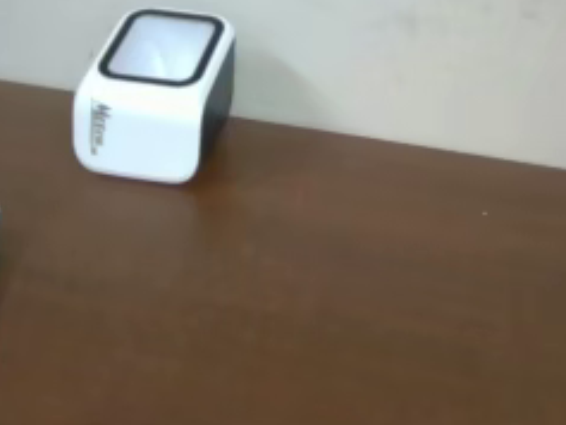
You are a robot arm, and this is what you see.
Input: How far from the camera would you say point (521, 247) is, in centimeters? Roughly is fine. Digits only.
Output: 50
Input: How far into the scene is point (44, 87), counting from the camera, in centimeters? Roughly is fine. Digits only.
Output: 71
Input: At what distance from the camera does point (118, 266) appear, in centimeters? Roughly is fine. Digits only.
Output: 46
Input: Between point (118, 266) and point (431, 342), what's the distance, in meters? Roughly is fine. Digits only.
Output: 0.18
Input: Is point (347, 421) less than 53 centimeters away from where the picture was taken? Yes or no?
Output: Yes.
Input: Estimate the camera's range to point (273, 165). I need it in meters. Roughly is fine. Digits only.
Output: 0.59
